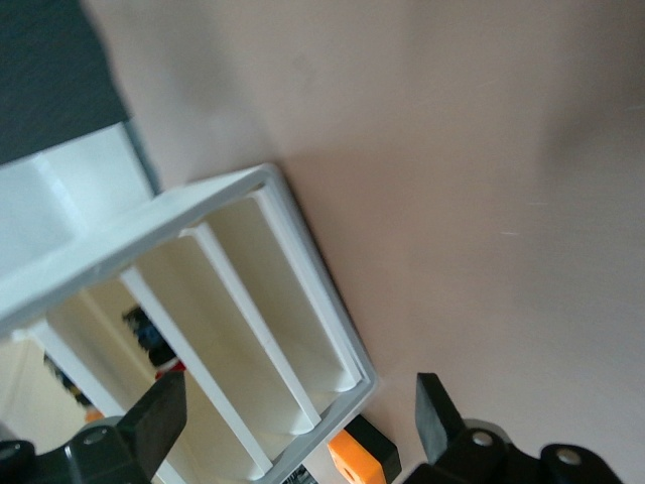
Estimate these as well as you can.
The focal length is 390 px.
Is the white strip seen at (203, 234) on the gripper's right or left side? left
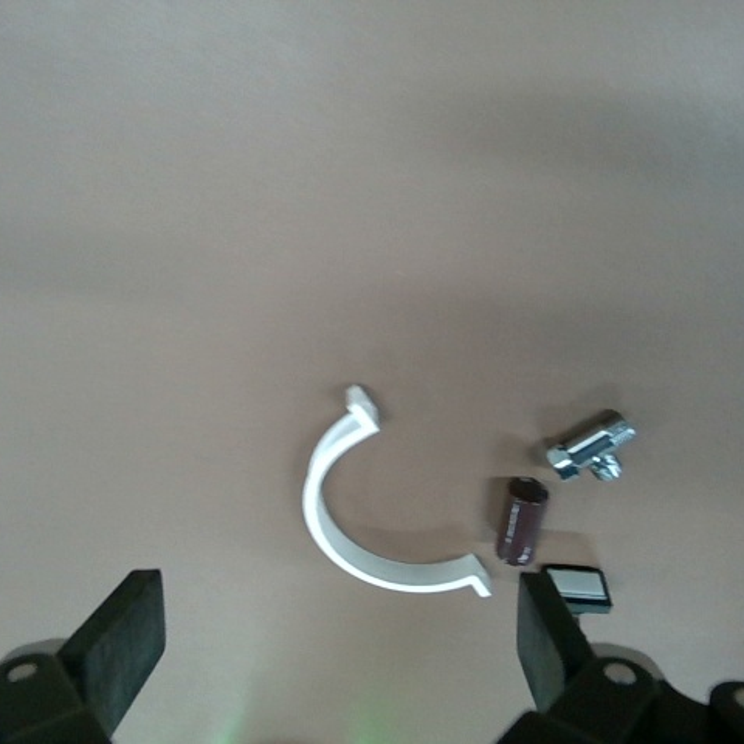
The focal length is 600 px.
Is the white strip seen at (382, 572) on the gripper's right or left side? right
